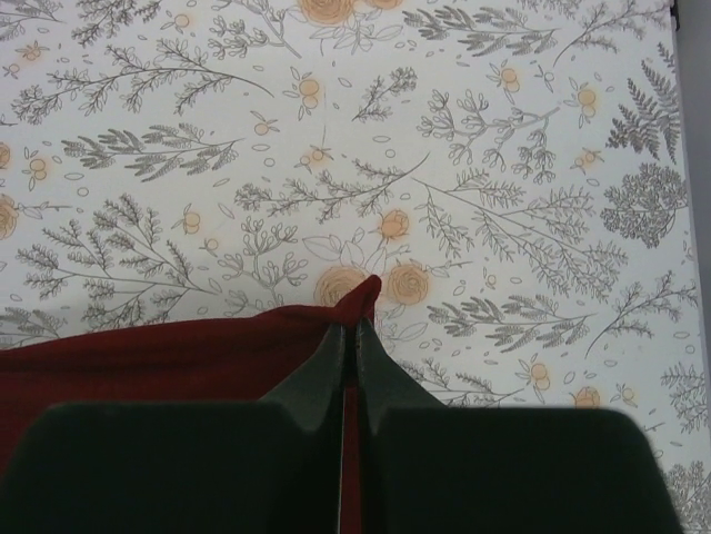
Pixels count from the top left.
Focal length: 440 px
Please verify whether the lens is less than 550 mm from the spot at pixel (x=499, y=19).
Yes
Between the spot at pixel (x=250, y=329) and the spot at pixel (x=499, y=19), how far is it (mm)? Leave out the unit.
271
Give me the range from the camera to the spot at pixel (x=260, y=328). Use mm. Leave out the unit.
259
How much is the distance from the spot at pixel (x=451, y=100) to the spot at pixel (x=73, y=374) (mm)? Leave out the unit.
295
